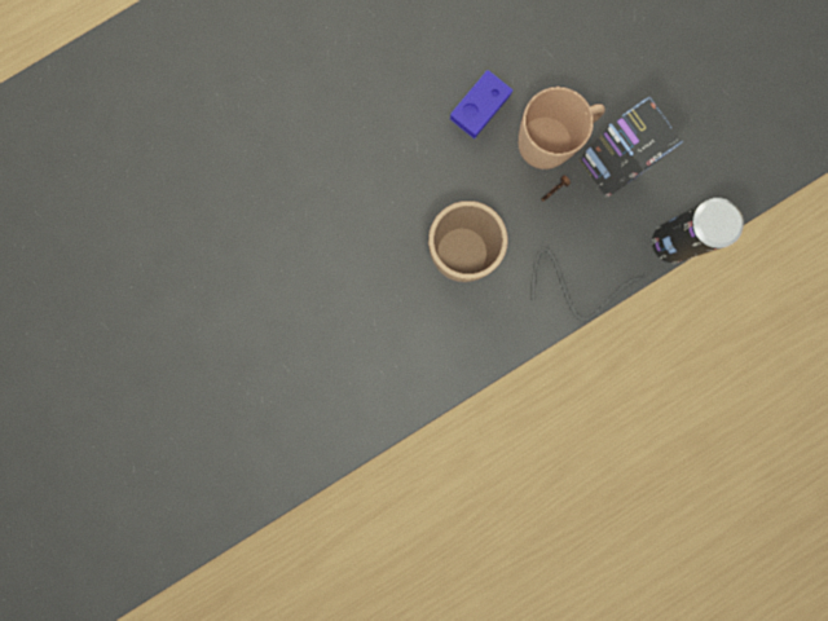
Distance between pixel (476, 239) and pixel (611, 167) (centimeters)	18 cm
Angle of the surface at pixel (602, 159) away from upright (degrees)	0 deg
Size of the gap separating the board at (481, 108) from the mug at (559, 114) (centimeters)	4 cm
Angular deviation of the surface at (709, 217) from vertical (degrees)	90 deg
